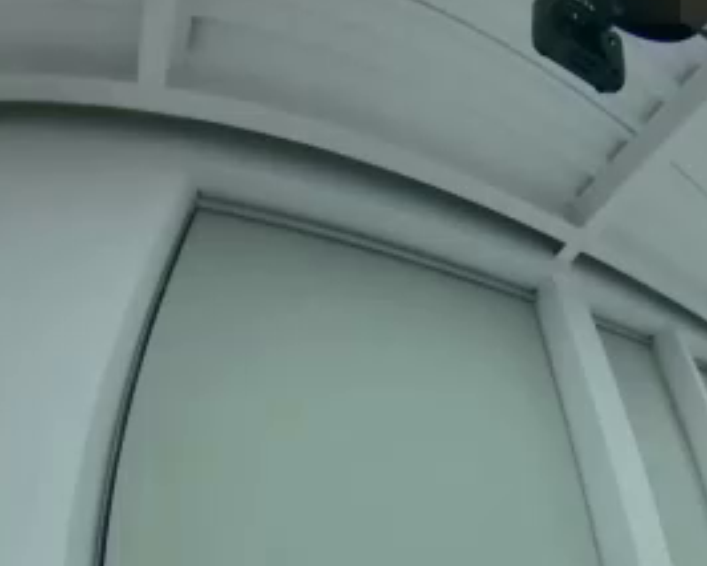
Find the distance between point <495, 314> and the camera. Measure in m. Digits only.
1.841
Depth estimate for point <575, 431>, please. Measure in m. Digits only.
1.409
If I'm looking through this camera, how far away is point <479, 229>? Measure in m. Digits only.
1.911
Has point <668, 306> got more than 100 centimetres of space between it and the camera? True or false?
true
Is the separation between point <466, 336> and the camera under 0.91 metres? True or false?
false
